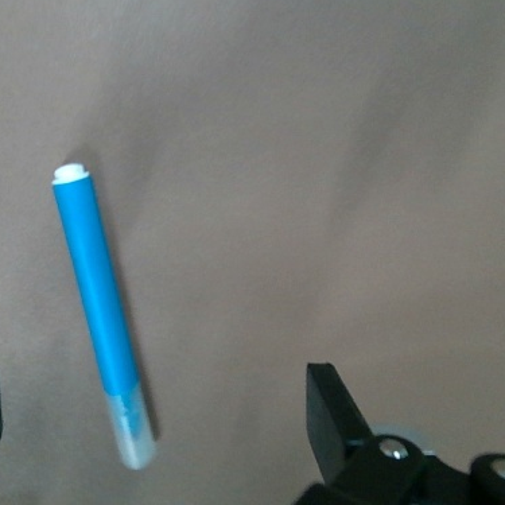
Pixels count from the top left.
To bring the tool in line with the blue marker at (72, 181), nudge it left.
The along-axis distance from the fingertips to the blue marker at (72, 181) works out to 0.044 metres.
According to the wrist camera, the blue marker at (72, 181) sits relative to the claw's center line at 0.056 metres up.
